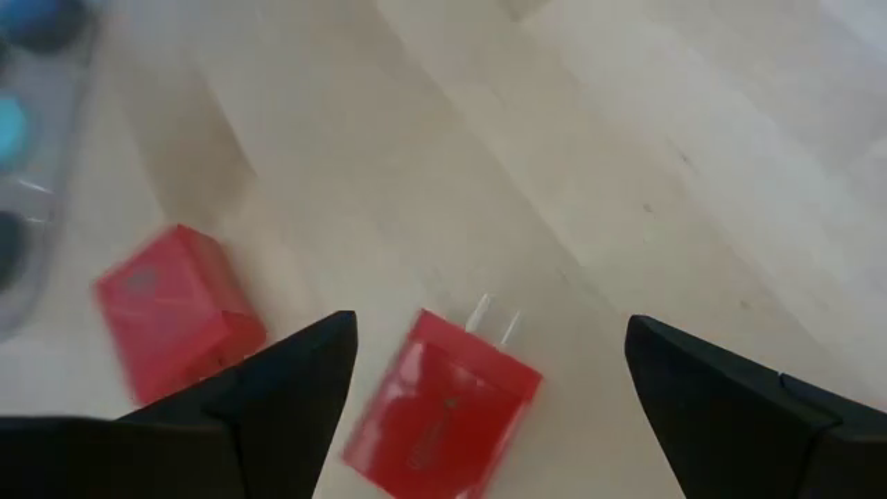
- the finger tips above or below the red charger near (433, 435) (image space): above
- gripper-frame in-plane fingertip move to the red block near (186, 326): left by 107 millimetres / down by 26 millimetres
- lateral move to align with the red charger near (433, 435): left by 15 millimetres
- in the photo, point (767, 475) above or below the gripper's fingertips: below
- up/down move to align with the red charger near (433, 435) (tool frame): down by 44 millimetres
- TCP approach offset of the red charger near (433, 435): 14 millimetres
